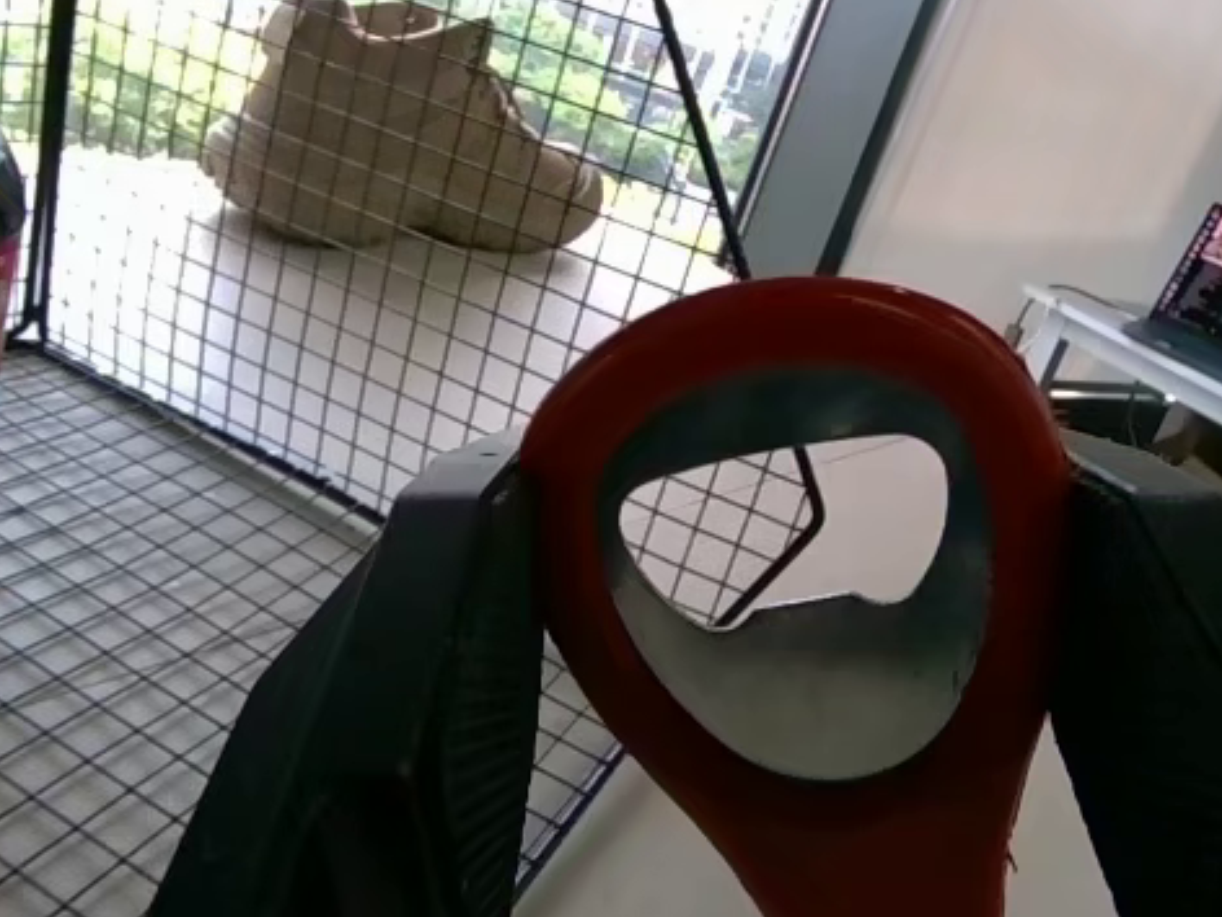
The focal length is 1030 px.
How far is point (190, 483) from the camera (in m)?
0.31
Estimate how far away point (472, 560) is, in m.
0.07
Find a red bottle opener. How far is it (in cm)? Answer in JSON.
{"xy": [832, 718], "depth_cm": 9.5}
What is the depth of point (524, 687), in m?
0.08
